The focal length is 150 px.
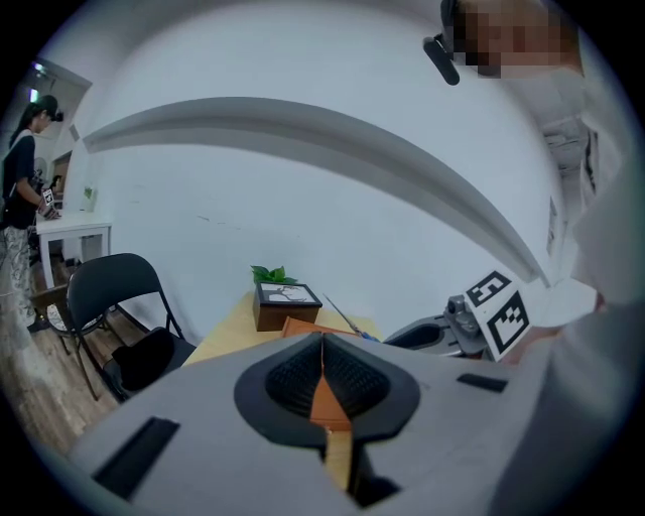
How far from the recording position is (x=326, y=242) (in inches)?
25.48

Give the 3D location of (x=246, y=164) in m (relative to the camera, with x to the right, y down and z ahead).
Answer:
(-0.342, -0.412, 0.569)

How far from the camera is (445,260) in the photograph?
2.231 ft

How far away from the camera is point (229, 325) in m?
0.415

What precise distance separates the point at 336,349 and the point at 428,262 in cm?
78.6

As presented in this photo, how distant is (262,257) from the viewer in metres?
0.653

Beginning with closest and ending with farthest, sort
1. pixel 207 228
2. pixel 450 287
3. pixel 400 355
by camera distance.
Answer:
pixel 400 355, pixel 207 228, pixel 450 287

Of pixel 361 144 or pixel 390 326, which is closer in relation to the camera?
pixel 361 144

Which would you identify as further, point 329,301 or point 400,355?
point 329,301

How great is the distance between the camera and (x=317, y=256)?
2.162 feet

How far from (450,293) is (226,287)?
1.227 meters

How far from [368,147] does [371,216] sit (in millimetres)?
301

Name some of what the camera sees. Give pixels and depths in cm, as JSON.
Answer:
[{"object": "container", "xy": [302, 328], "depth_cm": 41.1}]

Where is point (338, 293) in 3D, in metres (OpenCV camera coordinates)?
(0.067, 0.168, 0.695)

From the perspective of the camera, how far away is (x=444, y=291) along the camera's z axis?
716 millimetres

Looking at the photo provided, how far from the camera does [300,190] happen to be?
0.602 metres

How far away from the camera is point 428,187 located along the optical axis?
23.89 inches

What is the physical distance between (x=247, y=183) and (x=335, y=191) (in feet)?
1.263
